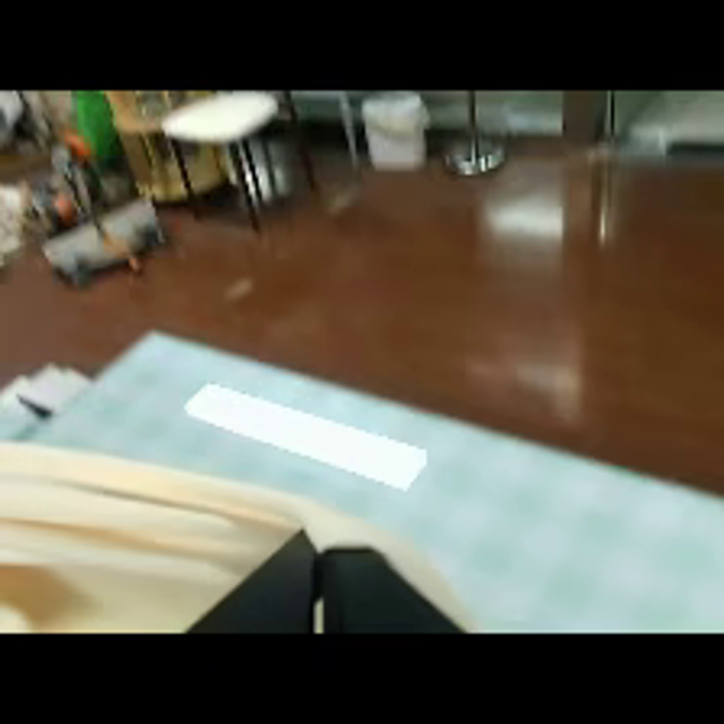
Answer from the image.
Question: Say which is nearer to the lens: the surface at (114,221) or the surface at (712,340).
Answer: The surface at (712,340) sits closer.

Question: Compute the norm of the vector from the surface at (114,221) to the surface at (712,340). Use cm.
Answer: It comes to 251 cm.

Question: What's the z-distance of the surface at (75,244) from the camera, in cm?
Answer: I'd estimate 336 cm.

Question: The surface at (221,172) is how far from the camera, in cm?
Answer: Close to 368 cm.

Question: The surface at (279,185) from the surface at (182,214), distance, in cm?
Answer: I'd say 49 cm.

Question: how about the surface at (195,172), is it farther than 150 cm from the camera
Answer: yep

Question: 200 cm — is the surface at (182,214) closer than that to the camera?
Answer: nope

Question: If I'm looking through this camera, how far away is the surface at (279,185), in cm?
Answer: About 355 cm from the camera.

